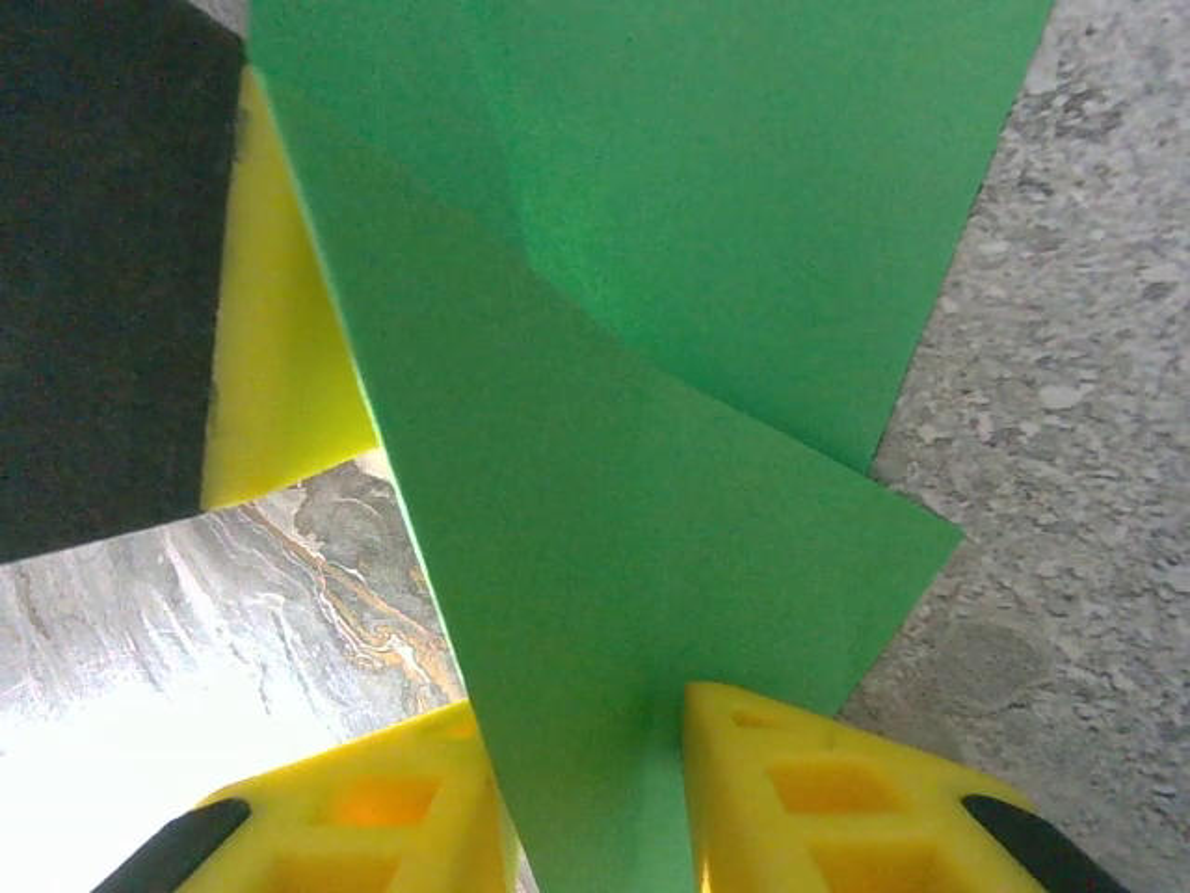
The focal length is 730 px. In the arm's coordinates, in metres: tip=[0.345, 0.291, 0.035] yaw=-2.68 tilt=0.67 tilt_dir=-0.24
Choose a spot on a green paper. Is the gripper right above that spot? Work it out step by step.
Green paper: at (625, 538)
Spot straight below the gripper: (605, 722)
Offset right in the image ≈ 0.009 m
Offset up in the image ≈ 0.026 m
Image right, in the arm's axes = (cos(yaw), sin(yaw)) = (cos(-2.68), sin(-2.68)) = (-0.895, -0.445)
Image up, in the arm's axes = (-sin(yaw), cos(yaw)) = (0.445, -0.895)
Move = offset right × image right + offset up × image up = 0.009 × (-0.895, -0.445) + 0.026 × (0.445, -0.895) = (0.004, -0.027) m
Goal = tip + move = (0.345, 0.291) + (0.004, -0.027) = (0.349, 0.264) m
Distance to move = √(0.004² + (-0.027)²) = 0.027 m
Lined up (within 0.02 m)? 0.027 ≥ 0.02, so no
